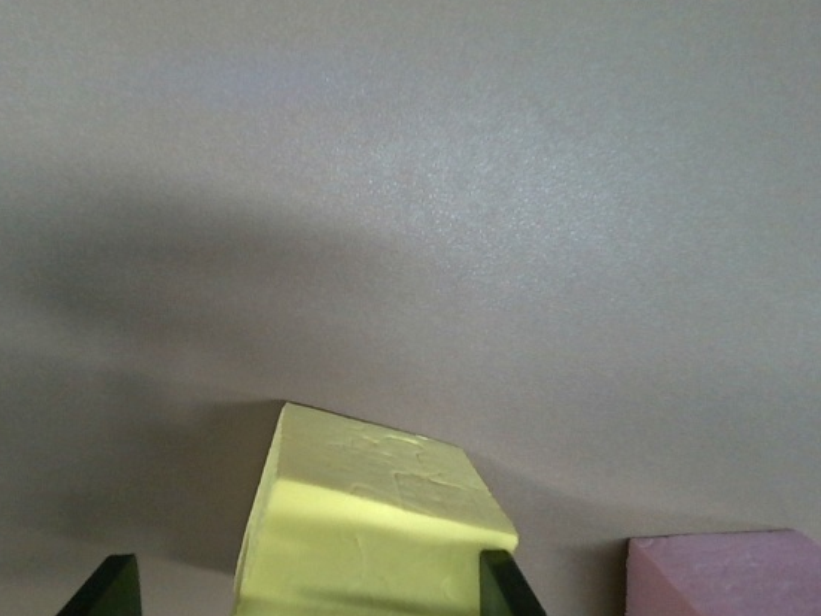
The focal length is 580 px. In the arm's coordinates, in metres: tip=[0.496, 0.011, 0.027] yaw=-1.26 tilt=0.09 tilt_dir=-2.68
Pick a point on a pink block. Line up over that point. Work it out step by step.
Pink block: pixel (733, 594)
Going straight down, the gripper lands at: (309, 559)
Error right in the image ~ 0.125 m
Error up in the image ~ -0.016 m
Image right, in the arm's axes = (cos(yaw), sin(yaw)) = (cos(-1.26), sin(-1.26)) = (0.306, -0.952)
Image up, in the arm's axes = (-sin(yaw), cos(yaw)) = (0.952, 0.306)
Move = error right * image right + error up * image up = 0.125 * (0.306, -0.952) + (-0.016) * (0.952, 0.306) = (0.023, -0.124) m
Goal = tip + move = (0.496, 0.011) + (0.023, -0.124) = (0.519, -0.113) m
Length of the move = sqrt(0.023**2 + (-0.124)**2) = 0.126 m
Already lined up (within 0.02 m)? 0.126 >= 0.02, so no
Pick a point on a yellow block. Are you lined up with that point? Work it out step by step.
Yellow block: pixel (371, 519)
Going straight down, the gripper lands at: (309, 559)
Error right in the image ~ 0.016 m
Error up in the image ~ 0.025 m
Image right, in the arm's axes = (cos(yaw), sin(yaw)) = (cos(-1.26), sin(-1.26)) = (0.306, -0.952)
Image up, in the arm's axes = (-sin(yaw), cos(yaw)) = (0.952, 0.306)
Move = error right * image right + error up * image up = 0.016 * (0.306, -0.952) + 0.025 * (0.952, 0.306) = (0.029, -0.008) m
Goal = tip + move = (0.496, 0.011) + (0.029, -0.008) = (0.525, 0.003) m
Length of the move = sqrt(0.029**2 + (-0.008)**2) = 0.030 m
Lined up (within 0.02 m)? 0.030 >= 0.02, so no
